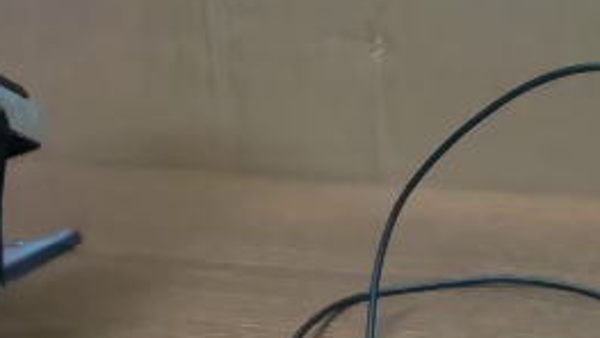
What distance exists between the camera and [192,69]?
681 mm

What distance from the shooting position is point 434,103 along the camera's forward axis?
60.9 centimetres

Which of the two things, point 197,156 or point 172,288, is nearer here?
point 172,288

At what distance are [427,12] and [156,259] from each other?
277 mm

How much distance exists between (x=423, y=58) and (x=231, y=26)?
0.544 feet

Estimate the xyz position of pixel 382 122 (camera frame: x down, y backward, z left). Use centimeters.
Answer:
(-3.9, -63.2, -7.2)

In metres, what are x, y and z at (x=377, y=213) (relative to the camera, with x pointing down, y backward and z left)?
(0.036, -0.593, -0.064)

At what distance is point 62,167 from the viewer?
744 millimetres

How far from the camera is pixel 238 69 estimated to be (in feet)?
2.182

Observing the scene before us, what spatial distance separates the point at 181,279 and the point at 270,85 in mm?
206

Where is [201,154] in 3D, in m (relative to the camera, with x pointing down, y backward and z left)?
(-0.012, -0.708, 0.084)

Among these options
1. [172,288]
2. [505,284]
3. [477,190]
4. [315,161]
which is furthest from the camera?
[315,161]

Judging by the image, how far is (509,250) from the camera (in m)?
0.514

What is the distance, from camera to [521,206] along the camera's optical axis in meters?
0.577

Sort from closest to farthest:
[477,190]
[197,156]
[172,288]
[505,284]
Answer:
[505,284] < [172,288] < [477,190] < [197,156]

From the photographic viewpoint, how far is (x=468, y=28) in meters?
0.578

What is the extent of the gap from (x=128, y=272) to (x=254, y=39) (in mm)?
226

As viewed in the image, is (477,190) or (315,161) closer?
(477,190)

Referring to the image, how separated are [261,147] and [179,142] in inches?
3.16

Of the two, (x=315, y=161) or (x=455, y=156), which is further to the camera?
(x=315, y=161)

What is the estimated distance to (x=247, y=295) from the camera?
0.495m

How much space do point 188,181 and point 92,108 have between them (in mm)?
119

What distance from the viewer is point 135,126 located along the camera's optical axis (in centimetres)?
72.3
